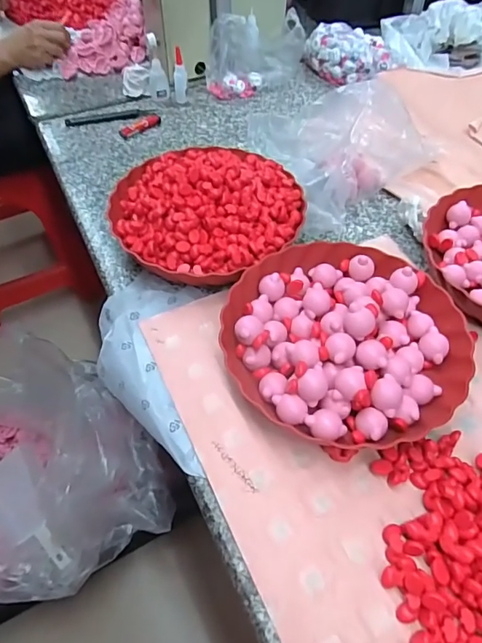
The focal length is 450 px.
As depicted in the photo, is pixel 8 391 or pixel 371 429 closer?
pixel 371 429

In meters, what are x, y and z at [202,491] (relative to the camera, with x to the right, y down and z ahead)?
(-0.034, 0.152, 0.403)

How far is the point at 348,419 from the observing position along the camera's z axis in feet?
1.410

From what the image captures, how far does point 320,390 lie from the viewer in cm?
41.4

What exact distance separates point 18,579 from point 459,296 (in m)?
0.861

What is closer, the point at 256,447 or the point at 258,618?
the point at 258,618

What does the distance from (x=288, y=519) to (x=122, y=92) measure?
0.787m

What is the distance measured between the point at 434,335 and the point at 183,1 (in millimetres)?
690

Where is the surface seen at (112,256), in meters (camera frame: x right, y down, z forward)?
(-0.165, -0.084, 0.583)

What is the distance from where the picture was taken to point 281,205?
0.548m

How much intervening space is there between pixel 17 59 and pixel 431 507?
0.995 meters

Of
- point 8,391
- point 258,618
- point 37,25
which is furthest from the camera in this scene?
point 8,391

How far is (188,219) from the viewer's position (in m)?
0.519

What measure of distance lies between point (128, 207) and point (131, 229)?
55 mm

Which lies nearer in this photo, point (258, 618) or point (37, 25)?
point (258, 618)

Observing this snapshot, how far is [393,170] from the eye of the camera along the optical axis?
2.062ft

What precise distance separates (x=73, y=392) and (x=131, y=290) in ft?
1.666

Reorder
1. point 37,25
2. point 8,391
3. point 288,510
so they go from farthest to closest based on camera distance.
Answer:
point 8,391 → point 37,25 → point 288,510

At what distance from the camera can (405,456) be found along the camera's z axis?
41.0 centimetres

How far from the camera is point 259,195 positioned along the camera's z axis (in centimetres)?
56.0

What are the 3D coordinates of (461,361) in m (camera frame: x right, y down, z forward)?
(0.217, 0.040, 0.442)

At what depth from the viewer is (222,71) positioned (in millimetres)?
837

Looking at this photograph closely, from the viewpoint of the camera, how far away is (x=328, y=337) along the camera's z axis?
44.7cm
